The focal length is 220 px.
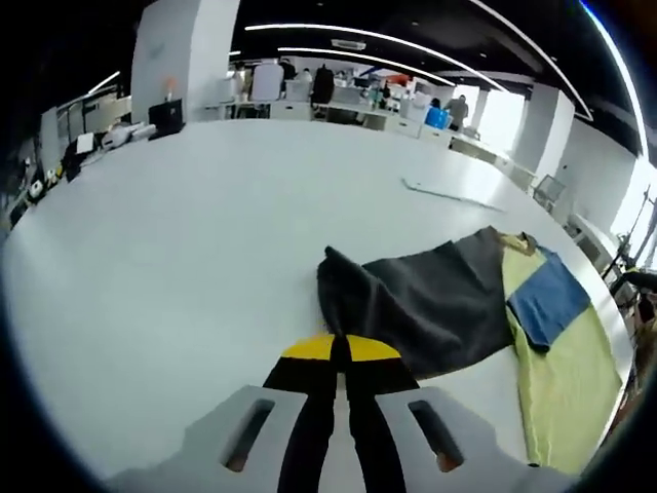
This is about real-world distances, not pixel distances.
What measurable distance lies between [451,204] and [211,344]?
410 millimetres

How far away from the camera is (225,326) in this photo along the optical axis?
138mm

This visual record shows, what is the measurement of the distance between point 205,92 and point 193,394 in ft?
9.051

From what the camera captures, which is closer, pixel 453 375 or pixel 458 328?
pixel 453 375

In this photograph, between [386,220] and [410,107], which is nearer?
[386,220]

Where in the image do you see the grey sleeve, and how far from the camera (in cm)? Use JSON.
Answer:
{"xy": [426, 298], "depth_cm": 17.6}

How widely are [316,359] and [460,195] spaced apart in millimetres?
454

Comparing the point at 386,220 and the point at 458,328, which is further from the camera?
the point at 386,220

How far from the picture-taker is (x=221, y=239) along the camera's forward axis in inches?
8.16

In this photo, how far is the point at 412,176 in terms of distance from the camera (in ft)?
1.438

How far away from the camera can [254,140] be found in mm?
510

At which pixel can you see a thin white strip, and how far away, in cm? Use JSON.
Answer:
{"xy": [443, 192], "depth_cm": 40.1}

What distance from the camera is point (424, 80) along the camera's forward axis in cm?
498.2

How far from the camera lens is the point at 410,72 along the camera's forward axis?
4.860m

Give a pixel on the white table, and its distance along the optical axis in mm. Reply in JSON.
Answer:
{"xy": [185, 236], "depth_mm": 201}

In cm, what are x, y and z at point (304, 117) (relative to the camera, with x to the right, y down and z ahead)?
(-32.5, -123.4, 185.2)

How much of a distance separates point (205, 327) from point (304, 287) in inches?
3.50

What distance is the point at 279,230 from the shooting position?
0.763ft

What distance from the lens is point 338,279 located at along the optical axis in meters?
0.167

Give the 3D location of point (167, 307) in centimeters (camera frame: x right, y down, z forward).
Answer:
(-14.2, 5.3, 13.5)
